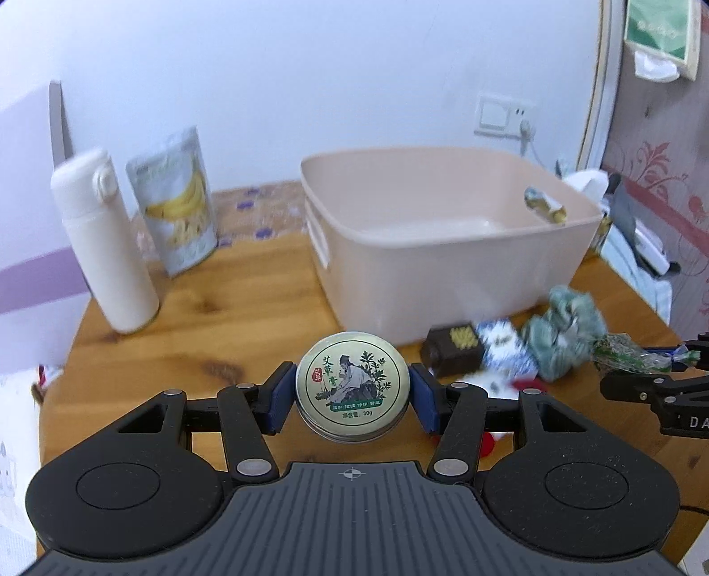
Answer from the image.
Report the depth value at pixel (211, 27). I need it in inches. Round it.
14 in.
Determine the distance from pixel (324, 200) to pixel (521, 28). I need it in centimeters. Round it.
60 cm.
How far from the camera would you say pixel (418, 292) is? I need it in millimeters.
234 mm.
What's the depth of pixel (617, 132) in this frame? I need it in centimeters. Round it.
60 cm.
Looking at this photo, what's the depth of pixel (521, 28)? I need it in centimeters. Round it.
48 cm.
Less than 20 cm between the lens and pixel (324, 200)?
No.
